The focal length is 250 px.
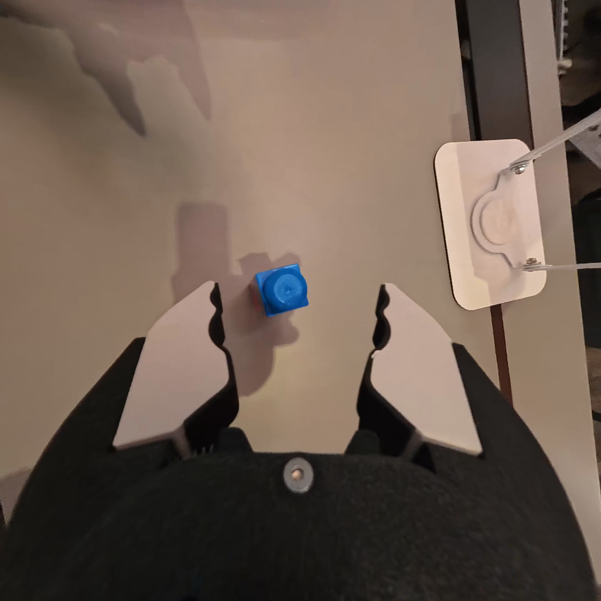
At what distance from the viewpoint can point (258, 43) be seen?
0.918 ft

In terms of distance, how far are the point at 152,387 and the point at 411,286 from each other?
1.056ft

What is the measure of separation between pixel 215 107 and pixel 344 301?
25.7 cm

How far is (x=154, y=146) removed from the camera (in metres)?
0.257

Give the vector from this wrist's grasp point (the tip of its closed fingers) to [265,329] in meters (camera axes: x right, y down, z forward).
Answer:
(-0.040, 0.042, 0.142)

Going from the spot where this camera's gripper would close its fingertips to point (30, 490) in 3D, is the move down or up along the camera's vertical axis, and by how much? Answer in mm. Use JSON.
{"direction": "down", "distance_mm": 47}

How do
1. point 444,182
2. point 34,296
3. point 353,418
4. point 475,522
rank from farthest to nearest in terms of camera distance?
point 444,182 → point 353,418 → point 34,296 → point 475,522

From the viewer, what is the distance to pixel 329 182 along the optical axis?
302 mm

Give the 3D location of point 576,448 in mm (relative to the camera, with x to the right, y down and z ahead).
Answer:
(440, 236, 401)

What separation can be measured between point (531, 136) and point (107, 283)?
1.946 feet

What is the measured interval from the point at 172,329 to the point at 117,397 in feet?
0.094

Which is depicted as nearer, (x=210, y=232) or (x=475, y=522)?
(x=475, y=522)

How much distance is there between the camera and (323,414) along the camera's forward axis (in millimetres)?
302

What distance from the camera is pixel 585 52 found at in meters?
1.418

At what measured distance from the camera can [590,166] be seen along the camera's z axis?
1.401 meters

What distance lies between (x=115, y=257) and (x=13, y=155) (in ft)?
0.395

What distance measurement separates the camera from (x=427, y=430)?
6.1 cm

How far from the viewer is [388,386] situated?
0.072m

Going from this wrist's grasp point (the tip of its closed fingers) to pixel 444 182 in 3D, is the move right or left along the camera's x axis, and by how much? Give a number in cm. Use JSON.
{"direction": "right", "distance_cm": 19.2}

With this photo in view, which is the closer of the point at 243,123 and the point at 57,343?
the point at 57,343

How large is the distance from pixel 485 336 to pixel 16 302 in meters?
0.541

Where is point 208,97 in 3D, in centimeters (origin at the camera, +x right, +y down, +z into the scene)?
(-9.8, -21.7, 26.9)

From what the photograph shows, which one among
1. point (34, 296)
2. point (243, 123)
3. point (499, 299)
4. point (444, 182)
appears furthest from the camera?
point (499, 299)

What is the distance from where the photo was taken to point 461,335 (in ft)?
1.143

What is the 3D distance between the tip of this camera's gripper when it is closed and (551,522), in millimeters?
119

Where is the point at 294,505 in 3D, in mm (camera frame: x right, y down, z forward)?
(-1, 37, 45)

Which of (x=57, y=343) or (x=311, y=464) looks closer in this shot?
(x=311, y=464)
